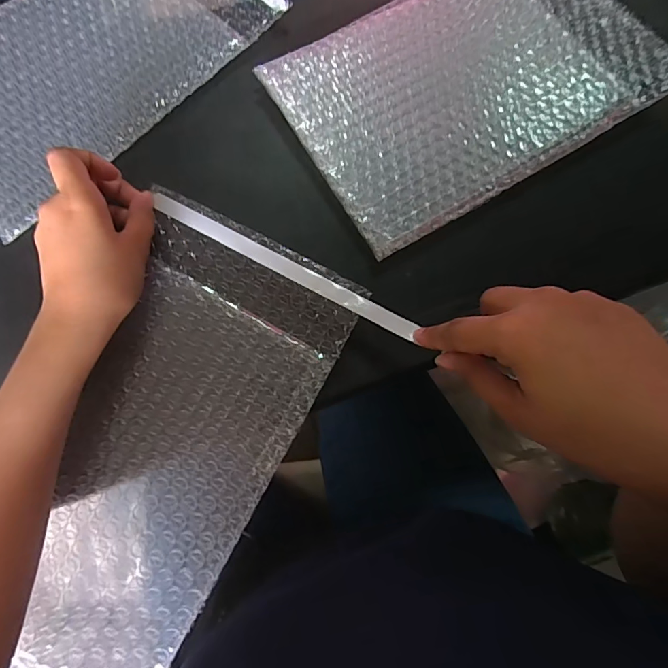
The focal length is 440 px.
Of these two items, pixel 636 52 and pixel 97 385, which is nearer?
pixel 97 385

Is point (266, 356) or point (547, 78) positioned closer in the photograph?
point (266, 356)

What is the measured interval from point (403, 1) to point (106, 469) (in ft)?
1.435

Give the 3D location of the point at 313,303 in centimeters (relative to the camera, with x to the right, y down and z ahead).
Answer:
(-1.6, -2.2, 30.7)

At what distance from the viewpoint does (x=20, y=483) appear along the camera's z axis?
22.9 centimetres

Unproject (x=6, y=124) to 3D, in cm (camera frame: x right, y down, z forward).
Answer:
(-26.2, -16.7, 31.6)

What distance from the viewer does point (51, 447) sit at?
0.798 ft

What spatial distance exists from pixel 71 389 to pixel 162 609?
147 millimetres

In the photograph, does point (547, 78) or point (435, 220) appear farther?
point (547, 78)

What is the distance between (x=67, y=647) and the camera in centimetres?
26.7

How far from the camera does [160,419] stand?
0.293 m

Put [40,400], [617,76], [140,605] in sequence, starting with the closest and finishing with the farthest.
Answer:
1. [40,400]
2. [140,605]
3. [617,76]

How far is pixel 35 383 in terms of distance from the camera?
0.766 feet

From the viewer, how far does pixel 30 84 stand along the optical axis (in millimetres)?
326

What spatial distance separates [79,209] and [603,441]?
297mm

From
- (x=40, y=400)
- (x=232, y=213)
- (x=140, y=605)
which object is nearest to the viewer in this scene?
(x=40, y=400)

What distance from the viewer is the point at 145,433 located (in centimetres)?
29.1

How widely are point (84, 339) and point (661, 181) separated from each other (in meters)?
0.448

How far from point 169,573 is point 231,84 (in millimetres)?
361

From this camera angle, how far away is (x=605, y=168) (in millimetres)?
382

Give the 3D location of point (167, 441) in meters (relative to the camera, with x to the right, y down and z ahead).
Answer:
(-0.113, 0.071, 0.291)

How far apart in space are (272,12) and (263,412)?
1.084ft

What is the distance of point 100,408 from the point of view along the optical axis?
0.288 metres
